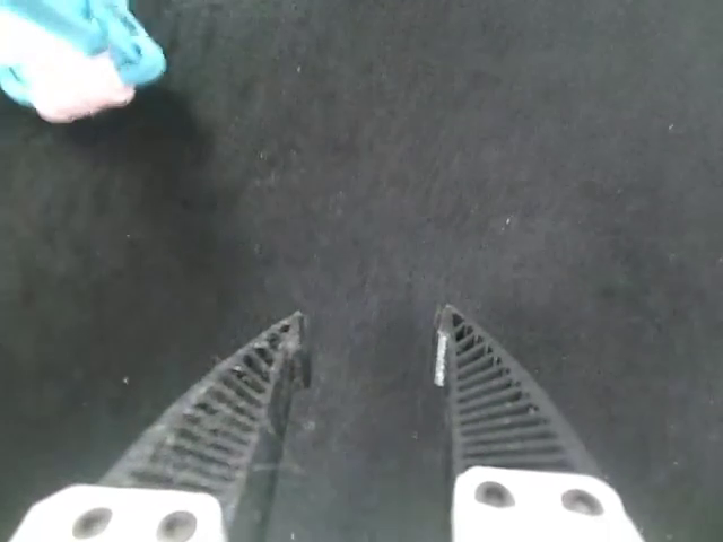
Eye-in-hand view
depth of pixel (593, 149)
Roughly 18.7 centimetres from the viewpoint.
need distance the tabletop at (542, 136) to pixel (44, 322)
Roughly 18.1 centimetres.
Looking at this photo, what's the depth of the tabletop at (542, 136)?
Estimated at 18.7 centimetres.
